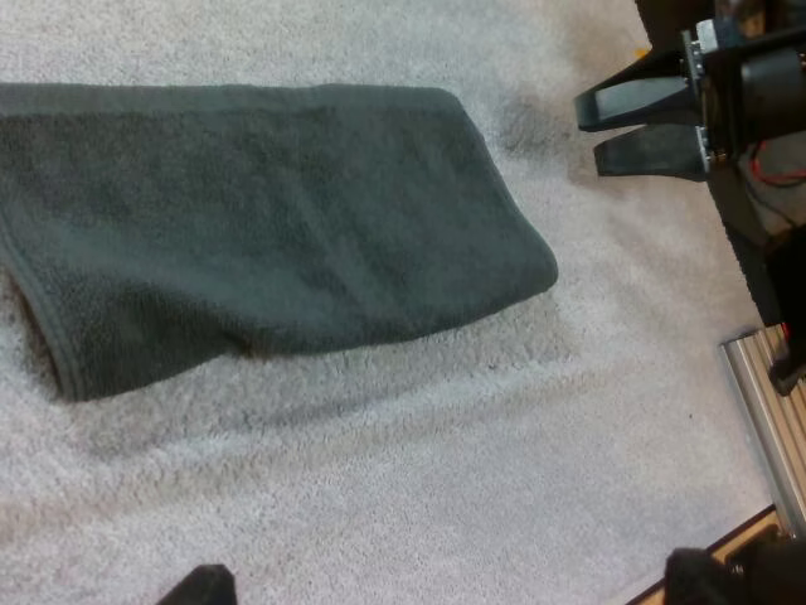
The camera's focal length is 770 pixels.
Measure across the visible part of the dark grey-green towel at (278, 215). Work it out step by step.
Actual span ≈ 12.9 cm
Edge pixels: (278, 88), (278, 353)
Span in pixels = 353 - 88 = 265 px
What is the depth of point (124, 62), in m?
0.32
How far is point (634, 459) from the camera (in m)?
0.46
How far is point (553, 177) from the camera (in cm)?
48.3
